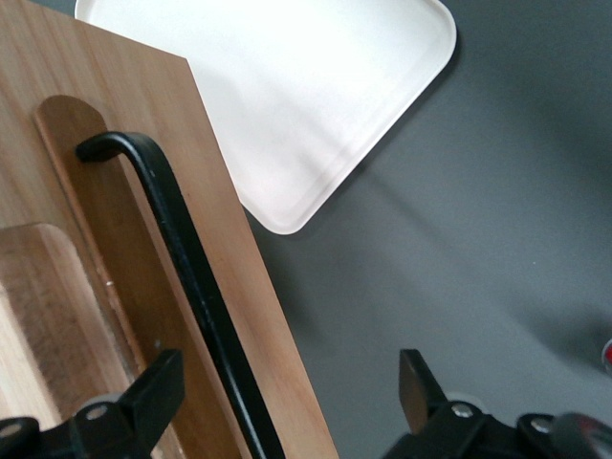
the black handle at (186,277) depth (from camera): 13.6cm
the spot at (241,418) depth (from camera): 14.1cm
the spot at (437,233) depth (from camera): 35.8cm
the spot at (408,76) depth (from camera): 33.4cm
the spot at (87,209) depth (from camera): 13.9cm
